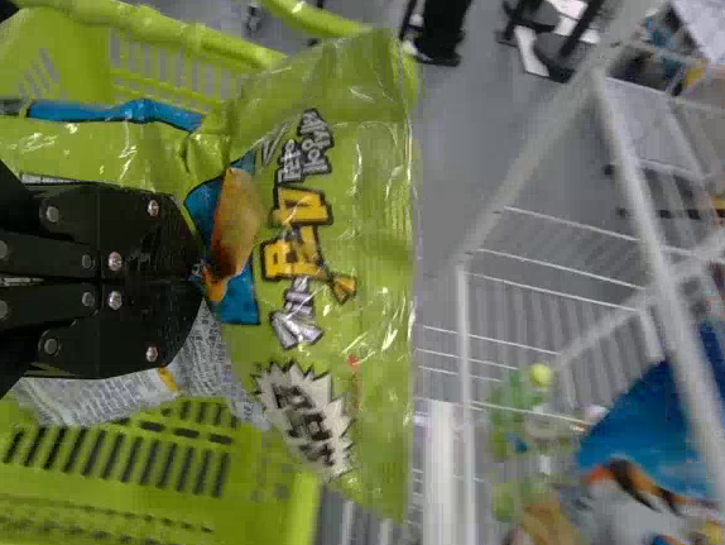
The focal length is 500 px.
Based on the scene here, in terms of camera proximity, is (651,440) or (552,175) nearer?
(651,440)

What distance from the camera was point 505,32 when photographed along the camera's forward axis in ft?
7.675

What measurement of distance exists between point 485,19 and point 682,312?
8.360 feet

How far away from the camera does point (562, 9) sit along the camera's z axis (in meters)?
2.613

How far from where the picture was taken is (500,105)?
205.8cm

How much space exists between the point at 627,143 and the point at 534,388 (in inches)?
17.43

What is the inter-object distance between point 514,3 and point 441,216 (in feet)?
5.077

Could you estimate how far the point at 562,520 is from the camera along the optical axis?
0.411m

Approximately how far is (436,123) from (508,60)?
65.7 centimetres

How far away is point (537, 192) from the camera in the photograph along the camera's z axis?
1.837 meters

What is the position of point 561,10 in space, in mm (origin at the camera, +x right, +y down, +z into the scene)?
(1046, -1379, 2599)

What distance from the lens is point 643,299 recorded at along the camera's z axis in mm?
628

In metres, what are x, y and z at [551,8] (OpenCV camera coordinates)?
(0.973, -1.364, 2.547)

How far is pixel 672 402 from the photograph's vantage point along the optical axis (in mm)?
354

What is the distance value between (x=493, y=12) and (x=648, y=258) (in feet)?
8.532

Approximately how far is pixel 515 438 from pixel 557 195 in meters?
1.354

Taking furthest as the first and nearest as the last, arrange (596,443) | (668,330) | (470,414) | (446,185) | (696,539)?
(446,185), (470,414), (596,443), (696,539), (668,330)

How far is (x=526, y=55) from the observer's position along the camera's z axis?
2.301 m

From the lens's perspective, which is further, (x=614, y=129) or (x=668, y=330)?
(x=614, y=129)

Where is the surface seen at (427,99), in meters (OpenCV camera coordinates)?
(0.259, -0.690, 1.983)

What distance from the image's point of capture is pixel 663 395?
1.188ft

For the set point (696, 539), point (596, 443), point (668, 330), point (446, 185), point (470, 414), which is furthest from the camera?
point (446, 185)

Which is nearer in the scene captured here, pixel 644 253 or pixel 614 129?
pixel 644 253
